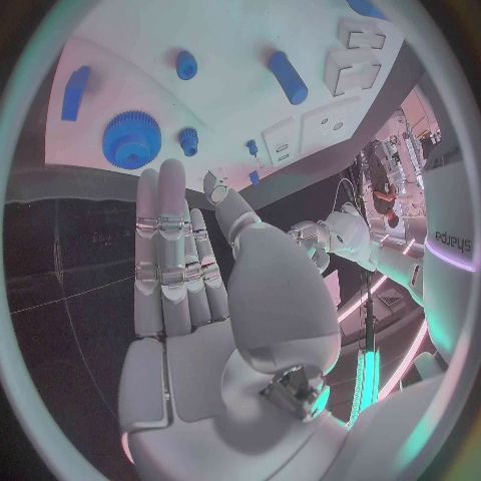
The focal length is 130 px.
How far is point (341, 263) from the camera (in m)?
1.037
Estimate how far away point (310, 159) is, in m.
0.322
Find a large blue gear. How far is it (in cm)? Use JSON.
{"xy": [130, 138], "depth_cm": 8.8}
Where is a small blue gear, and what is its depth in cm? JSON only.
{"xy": [188, 140], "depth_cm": 12.9}
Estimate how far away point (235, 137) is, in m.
0.175
